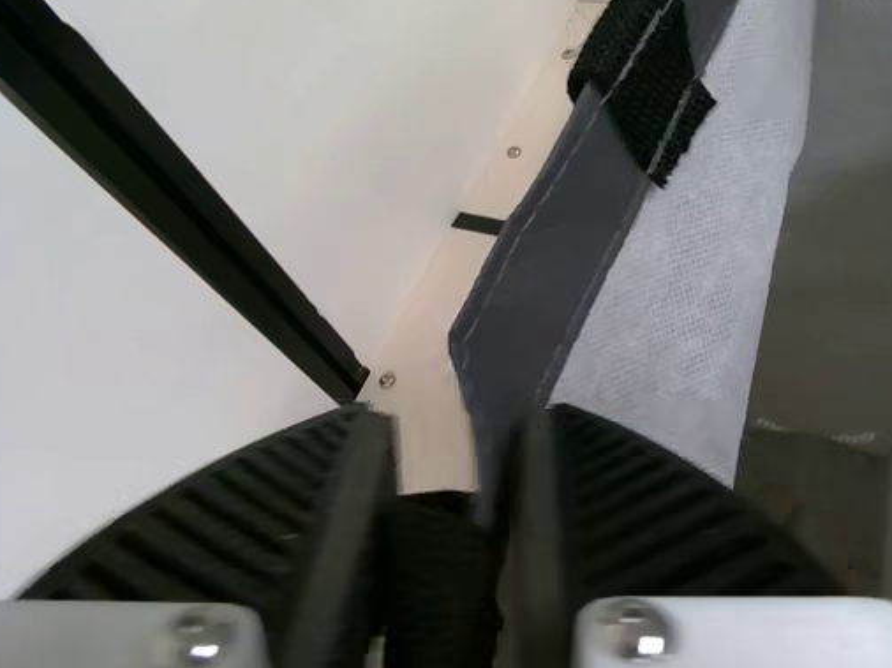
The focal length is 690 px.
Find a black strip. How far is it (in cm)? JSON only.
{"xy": [34, 55], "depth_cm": 28.6}
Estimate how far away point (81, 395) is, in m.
0.348
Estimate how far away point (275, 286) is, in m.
0.445
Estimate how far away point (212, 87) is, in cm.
36.8
